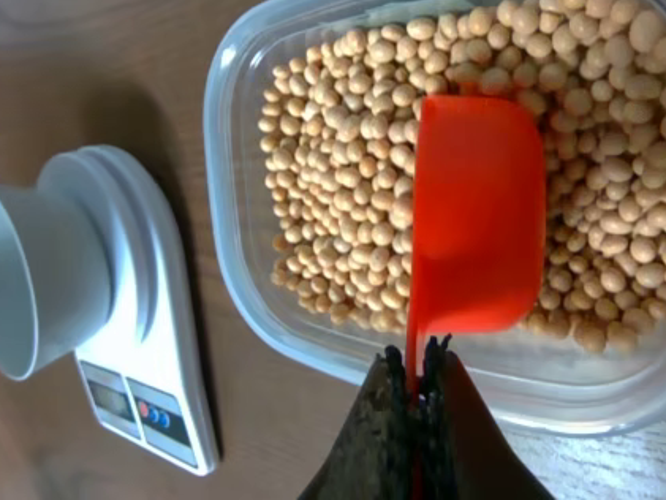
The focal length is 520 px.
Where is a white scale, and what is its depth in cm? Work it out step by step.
Pixel: (138, 359)
Edges: (95, 147), (162, 456)
Apparent span = sqrt((162 - 95)^2 + (456 - 147)^2) = 316 px
Real span ≈ 22.0 cm
Distance from the camera = focal length * real span / apparent span = 520 * 22.0 / 316 = 36.2 cm
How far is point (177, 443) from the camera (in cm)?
34.2
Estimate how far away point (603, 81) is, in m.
0.119
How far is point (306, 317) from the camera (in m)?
0.176
